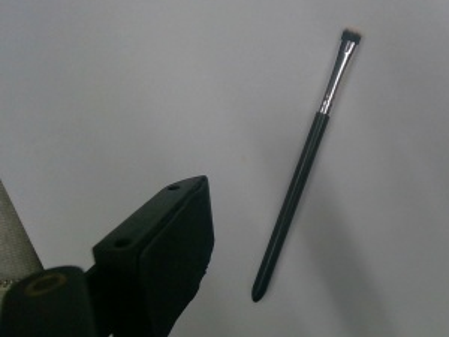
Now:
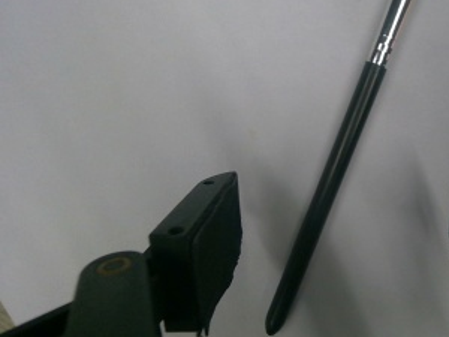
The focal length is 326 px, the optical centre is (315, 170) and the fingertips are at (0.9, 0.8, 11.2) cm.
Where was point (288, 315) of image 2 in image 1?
[269, 284]
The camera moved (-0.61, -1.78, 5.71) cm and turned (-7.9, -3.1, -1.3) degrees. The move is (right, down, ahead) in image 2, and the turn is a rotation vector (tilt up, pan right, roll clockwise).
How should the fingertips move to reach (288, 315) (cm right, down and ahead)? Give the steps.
Match in image 1: (269, 284)
Lens distortion: small
With the camera's turn undone = (269, 284) rotated by (7.9, 3.1, 1.3) degrees = (286, 234)
Shift in y = 234 - 315 = -81 px
Pixels from centre = 234 - 170 = 64 px
Depth = (focal length * move down - pixels from centre * move ahead) / shift = (326 * (-1.78) - 64 * 5.71) / (-81) = (-580.28 - 365.44) / (-81) = -945.72 / (-81) = 11.7 cm
Right of the camera = (x - centre x) * depth / focal length = (288 - 315) * 11.7 / 326 = -1.0 cm
Down from the camera = (y - centre y) * depth / focal length = (315 - 170) * 11.7 / 326 = 5.2 cm
From the fingertips = (right, down, depth) - fingertips = (-1.0, 5.2, 11.7) - (0.9, 0.8, 11.2) = (-1.9, 4.4, 0.5) cm
Would the fingertips close on that exact spot? no
